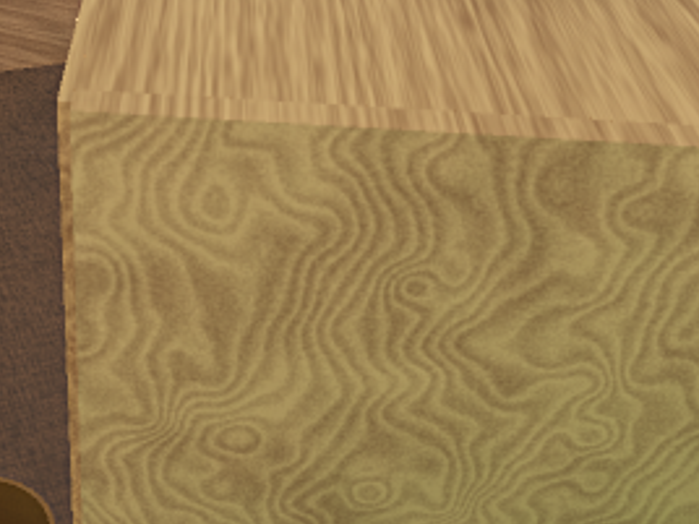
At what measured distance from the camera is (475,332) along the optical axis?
0.940 ft

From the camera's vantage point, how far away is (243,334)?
0.922ft

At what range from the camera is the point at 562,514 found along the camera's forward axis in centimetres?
33.4

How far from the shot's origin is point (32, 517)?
2.103ft

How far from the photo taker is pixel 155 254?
0.26 meters
